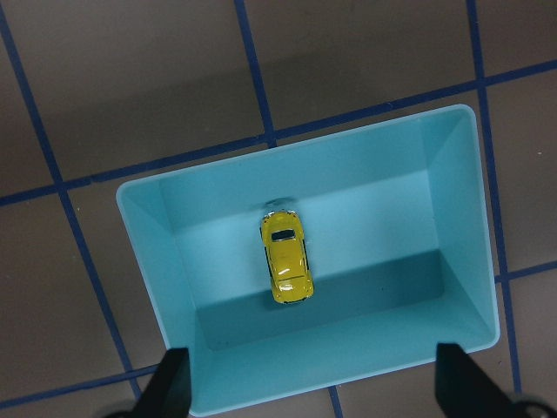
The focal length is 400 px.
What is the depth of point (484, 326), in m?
0.41
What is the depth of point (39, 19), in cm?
41.4
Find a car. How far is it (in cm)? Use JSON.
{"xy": [281, 230], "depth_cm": 43.3}
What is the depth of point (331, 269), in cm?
48.0
